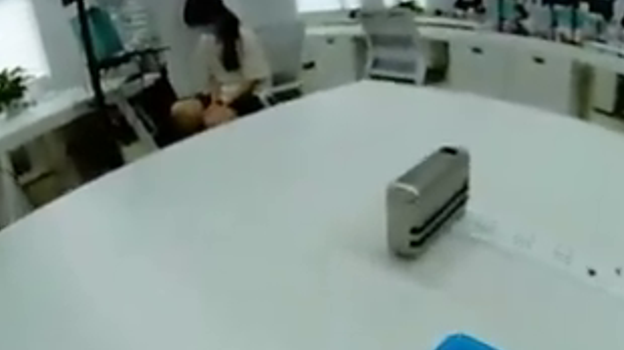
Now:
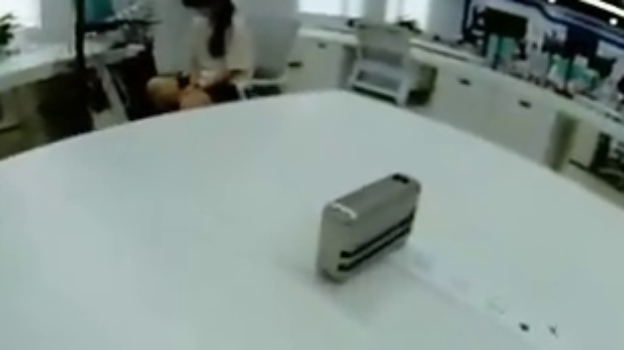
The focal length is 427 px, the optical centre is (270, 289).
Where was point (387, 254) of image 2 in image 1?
[450, 224]
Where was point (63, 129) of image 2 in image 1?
[96, 168]
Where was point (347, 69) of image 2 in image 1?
[360, 60]
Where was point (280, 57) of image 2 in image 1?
[293, 60]
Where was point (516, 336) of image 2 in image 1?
[585, 282]
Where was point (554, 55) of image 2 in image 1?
[555, 5]
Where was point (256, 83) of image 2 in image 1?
[276, 90]
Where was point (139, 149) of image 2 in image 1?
[179, 172]
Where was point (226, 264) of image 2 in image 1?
[298, 261]
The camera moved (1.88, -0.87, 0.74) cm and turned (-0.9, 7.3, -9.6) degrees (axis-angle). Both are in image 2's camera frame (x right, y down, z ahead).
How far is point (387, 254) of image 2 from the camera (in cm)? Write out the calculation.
Same point in image 1: (450, 224)
Lens distortion: too large to triangulate
Depth by eye ≈ 37.5 cm
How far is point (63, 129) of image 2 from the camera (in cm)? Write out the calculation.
Same point in image 1: (96, 168)
Lens distortion: too large to triangulate
Depth by eye ≈ 215.3 cm
